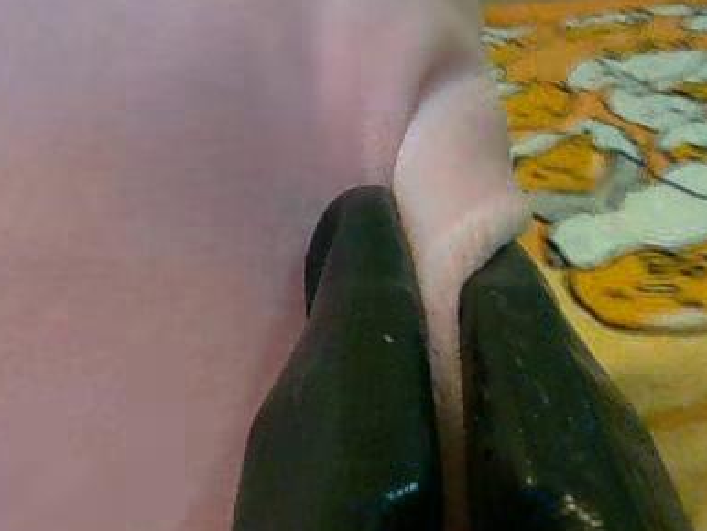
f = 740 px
**Question:** Say whether the spot at [691, 315] sits closer to the lens than the spot at [552, 394] does.
**Answer:** No

**Question:** Is the spot at [671, 220] or the spot at [706, 284] the nearer one?
**Answer:** The spot at [706, 284]

**Question:** What distance is the spot at [255, 431] from the camera at in inches?
**Answer:** Approximately 2.6 inches

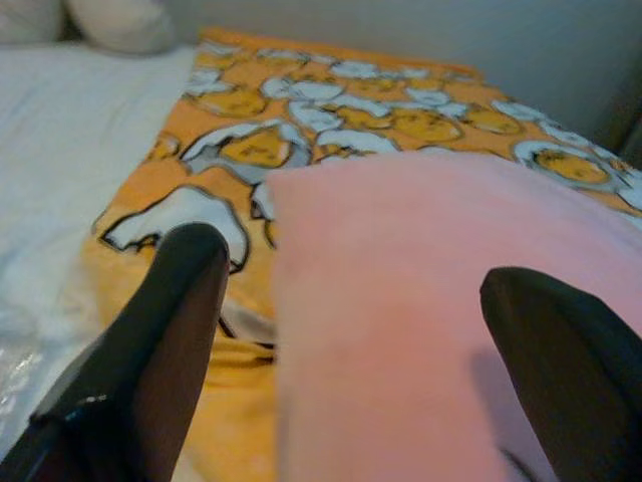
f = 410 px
**Question:** Say whether the spot at [52, 255] sits closer to the lens than the spot at [220, 158] does.
**Answer:** Yes

**Question:** Is the spot at [549, 154] or the spot at [15, 235] the nearer one?
**Answer:** The spot at [15, 235]

**Question:** What distance is the spot at [52, 197] from the camera at in inches?
**Answer:** Approximately 17.9 inches

